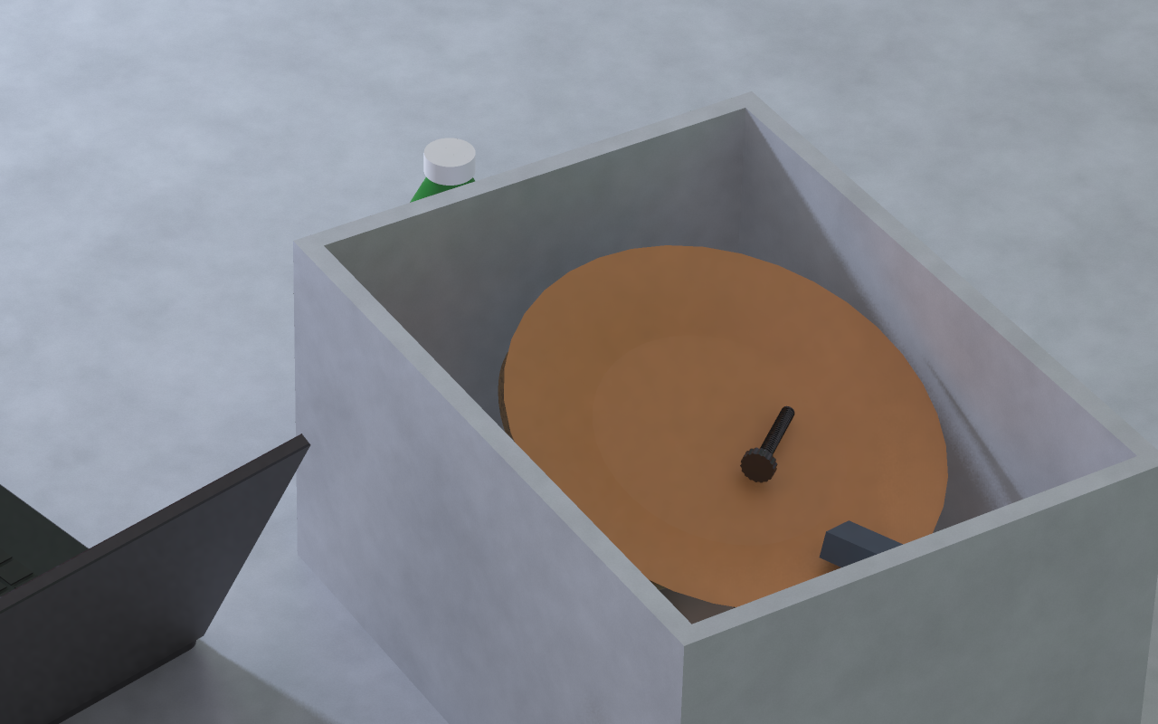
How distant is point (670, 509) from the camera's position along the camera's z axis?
271.1 centimetres

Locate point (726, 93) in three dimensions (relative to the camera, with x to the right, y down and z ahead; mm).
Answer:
(96, -175, 3315)

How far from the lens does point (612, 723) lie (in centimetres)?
261.8

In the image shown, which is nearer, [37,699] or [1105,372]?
[37,699]

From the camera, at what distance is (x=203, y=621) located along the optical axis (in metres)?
2.824

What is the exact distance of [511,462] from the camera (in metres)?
2.635

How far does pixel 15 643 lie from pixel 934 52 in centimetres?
96.8

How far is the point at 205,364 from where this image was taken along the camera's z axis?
3066 mm

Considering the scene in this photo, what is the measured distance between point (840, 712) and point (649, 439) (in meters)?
0.211

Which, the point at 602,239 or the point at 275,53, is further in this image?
the point at 275,53

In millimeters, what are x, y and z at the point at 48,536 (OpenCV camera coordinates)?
(-303, 100, 2910)

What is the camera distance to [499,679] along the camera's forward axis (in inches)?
107.32

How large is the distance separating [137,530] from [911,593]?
1.308 ft

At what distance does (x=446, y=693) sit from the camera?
2795mm

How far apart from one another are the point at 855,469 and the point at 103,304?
1.871 feet

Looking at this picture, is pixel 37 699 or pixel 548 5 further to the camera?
pixel 548 5

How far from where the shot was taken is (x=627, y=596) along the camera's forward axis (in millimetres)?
2558
